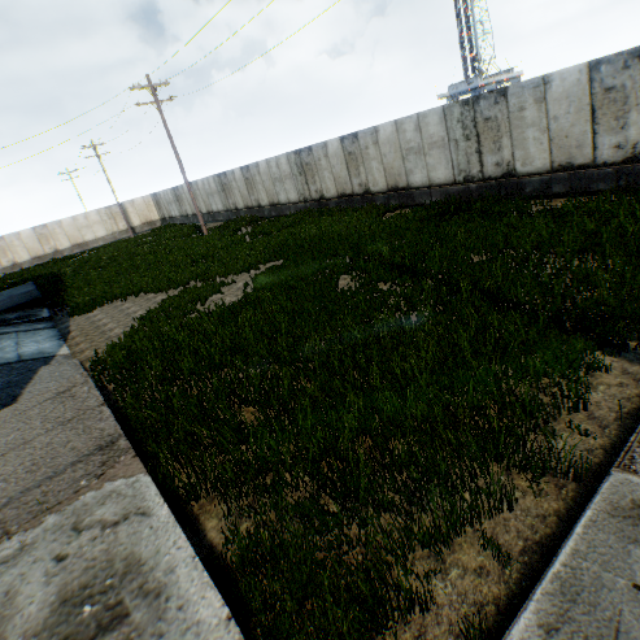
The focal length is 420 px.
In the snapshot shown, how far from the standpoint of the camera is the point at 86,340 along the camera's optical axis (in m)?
13.0

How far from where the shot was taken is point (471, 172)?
50.0 feet

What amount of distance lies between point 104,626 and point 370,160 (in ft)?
61.7

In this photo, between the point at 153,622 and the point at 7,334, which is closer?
the point at 153,622

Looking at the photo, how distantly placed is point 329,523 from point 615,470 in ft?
8.85

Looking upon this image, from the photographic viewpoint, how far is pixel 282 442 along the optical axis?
560 cm

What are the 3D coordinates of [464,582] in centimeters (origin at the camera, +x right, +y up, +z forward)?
(118, -213, 351)

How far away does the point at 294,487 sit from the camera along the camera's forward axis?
4.91 m

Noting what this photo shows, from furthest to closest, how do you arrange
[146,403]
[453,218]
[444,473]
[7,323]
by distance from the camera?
[7,323], [453,218], [146,403], [444,473]

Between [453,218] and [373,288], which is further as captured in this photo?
[453,218]

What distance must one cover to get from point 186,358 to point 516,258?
7471mm

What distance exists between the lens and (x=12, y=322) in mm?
16368

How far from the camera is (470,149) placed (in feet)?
48.8

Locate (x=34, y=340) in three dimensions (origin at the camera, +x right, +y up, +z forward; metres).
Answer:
(-9.32, -0.63, 13.80)

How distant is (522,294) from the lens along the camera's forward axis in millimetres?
7854

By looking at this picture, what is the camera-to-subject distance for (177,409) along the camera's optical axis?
7.00 metres

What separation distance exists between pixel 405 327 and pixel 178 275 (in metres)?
12.1

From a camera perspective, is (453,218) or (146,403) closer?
(146,403)

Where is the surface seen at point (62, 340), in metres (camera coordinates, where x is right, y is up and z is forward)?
(-8.35, -0.63, 13.72)

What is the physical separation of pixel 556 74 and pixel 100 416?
47.6ft

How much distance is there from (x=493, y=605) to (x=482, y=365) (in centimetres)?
310

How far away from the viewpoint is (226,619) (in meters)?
3.10

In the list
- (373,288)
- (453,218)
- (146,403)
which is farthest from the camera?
(453,218)
